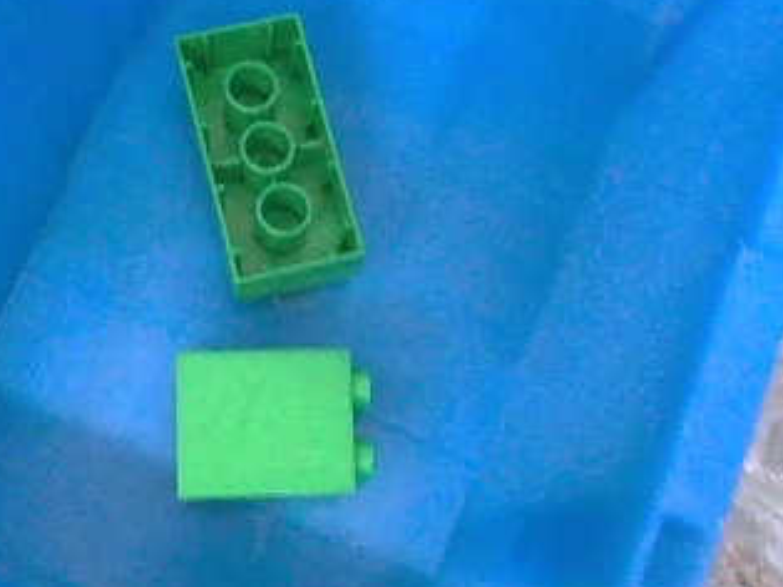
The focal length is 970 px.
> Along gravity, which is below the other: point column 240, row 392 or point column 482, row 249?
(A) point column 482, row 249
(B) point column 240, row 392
(A)
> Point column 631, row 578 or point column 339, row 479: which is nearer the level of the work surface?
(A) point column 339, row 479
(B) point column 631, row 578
(A)
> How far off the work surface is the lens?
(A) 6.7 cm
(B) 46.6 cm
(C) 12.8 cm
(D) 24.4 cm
(D)
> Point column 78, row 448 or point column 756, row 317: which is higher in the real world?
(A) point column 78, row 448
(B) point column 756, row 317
(B)
